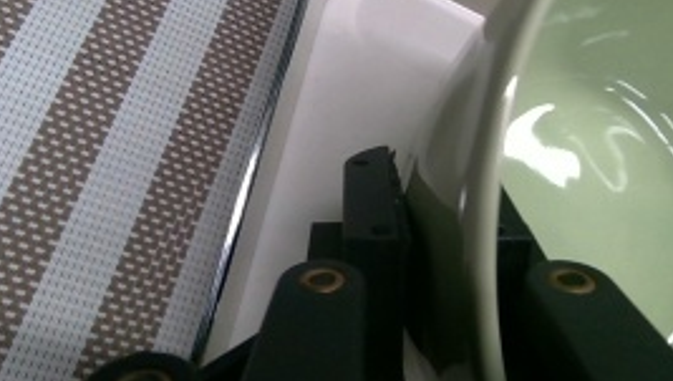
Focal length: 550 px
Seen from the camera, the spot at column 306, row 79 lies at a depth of 12.8 cm.
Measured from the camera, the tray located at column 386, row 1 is 14.1 cm away.
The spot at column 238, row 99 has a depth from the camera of 12.3 cm.
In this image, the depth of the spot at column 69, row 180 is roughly 10.8 cm.
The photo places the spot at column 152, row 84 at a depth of 11.7 cm.
